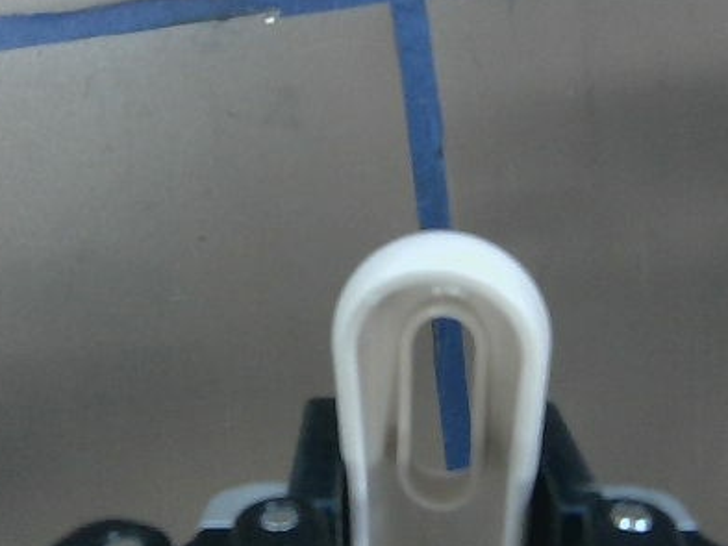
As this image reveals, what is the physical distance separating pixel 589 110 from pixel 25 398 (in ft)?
0.671

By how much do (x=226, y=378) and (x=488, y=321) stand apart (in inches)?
6.43

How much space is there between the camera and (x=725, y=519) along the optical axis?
0.279 metres

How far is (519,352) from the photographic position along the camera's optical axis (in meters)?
0.128

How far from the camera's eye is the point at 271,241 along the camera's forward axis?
0.875 ft

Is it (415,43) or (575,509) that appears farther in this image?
(415,43)

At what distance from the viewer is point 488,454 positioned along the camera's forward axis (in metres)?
0.141

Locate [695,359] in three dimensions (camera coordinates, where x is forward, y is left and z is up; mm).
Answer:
(266, -103, -27)

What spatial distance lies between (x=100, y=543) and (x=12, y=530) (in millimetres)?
227

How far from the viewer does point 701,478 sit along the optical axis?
27.6cm

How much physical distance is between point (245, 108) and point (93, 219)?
0.061 meters

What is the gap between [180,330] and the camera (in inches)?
10.91

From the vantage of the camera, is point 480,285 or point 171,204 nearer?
point 480,285

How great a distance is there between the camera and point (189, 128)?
26.0 cm

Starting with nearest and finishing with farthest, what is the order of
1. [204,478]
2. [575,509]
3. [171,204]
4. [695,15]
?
[575,509]
[695,15]
[171,204]
[204,478]

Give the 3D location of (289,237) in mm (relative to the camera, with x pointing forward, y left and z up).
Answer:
(266, 23, 11)

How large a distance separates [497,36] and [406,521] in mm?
150

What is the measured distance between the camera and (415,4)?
0.805 feet

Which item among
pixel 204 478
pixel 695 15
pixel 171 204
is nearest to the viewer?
pixel 695 15

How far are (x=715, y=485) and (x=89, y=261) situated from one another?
0.213 m

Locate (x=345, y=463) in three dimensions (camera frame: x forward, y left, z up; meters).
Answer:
(0.136, 0.003, -0.030)

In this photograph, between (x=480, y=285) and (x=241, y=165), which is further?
(x=241, y=165)

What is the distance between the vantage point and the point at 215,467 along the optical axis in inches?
11.35
